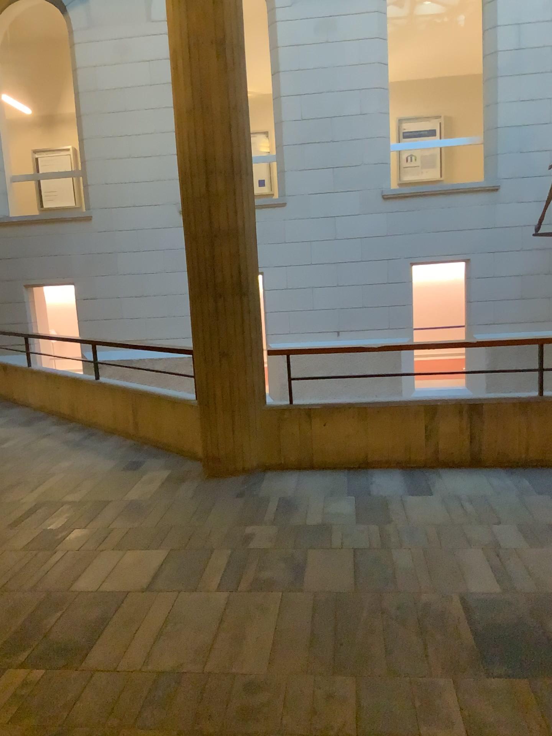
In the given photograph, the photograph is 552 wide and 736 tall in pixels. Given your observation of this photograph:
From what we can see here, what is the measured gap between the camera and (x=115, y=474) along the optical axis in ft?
15.7

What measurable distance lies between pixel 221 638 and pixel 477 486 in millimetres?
2251

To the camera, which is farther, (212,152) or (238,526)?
(212,152)

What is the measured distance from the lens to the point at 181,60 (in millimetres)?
4211

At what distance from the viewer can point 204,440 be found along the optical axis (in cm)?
473

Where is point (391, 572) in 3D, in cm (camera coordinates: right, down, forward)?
(58, 105, 303)

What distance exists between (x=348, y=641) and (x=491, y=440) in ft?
8.13

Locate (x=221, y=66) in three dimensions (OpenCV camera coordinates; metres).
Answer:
(-0.37, -2.06, 4.28)

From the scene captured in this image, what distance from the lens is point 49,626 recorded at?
2.73 metres

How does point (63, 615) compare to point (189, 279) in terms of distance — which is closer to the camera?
point (63, 615)

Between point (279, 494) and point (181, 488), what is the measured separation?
2.44 ft

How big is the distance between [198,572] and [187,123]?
9.76 ft

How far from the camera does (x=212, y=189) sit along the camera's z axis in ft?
14.3

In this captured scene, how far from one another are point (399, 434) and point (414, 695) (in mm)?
2559

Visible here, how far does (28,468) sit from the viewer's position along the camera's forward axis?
4941mm

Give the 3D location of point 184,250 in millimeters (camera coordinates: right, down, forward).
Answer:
(-660, -798, 4441)

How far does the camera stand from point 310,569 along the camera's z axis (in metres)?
3.10

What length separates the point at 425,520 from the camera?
3.62 meters

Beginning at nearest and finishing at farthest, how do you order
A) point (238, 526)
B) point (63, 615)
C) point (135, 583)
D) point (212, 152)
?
point (63, 615), point (135, 583), point (238, 526), point (212, 152)

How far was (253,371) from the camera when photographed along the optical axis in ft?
15.1

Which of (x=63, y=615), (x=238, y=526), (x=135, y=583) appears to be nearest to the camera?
(x=63, y=615)

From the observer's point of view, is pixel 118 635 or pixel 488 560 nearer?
pixel 118 635

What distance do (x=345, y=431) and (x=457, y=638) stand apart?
2.26m
